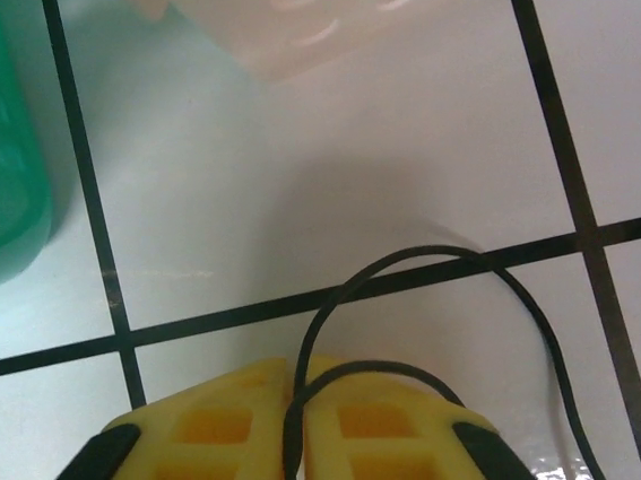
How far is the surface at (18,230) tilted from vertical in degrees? about 6°
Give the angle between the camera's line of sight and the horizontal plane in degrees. about 84°
